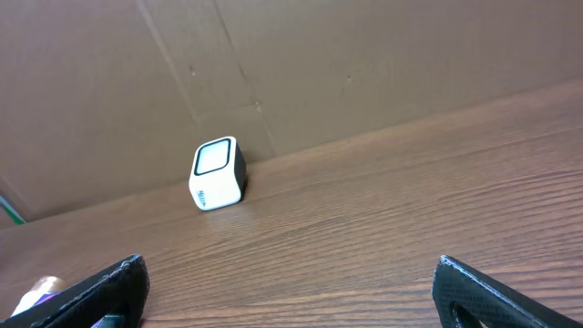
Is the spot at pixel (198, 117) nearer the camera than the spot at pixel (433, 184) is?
No.
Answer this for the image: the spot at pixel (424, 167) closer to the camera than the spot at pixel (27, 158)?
Yes.
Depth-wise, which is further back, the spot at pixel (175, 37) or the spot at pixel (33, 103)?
The spot at pixel (33, 103) lies farther out.
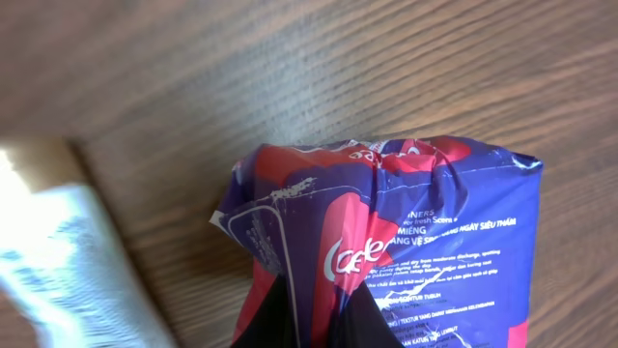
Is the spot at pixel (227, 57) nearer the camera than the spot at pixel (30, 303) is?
No.
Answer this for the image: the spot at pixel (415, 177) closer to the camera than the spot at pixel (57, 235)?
Yes.
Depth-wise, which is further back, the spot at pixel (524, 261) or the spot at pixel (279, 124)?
The spot at pixel (279, 124) lies farther out.
